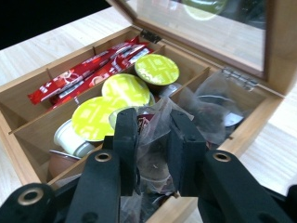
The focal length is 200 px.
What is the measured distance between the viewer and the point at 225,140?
7.13 inches

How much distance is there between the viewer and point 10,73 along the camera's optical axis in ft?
1.165

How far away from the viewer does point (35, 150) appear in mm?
203

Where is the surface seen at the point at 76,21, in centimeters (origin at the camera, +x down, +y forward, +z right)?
(-22.7, 49.6, -18.3)

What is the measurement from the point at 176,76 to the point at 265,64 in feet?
0.300

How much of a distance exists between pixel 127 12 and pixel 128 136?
0.249 m

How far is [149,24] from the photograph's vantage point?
27.8cm

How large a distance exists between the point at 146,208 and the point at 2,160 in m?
0.213

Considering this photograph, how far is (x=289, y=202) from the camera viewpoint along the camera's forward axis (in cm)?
5.9

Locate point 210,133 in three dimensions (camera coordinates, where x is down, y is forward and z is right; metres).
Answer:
(0.020, 0.187, 0.055)

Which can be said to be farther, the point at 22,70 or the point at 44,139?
the point at 22,70

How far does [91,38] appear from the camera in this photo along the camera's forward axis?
0.438 metres

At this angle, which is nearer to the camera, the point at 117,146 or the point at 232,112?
the point at 117,146

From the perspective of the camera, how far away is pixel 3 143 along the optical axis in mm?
169

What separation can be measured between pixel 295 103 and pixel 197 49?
0.583ft

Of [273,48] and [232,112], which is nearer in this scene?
[273,48]

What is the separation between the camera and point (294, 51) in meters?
0.140
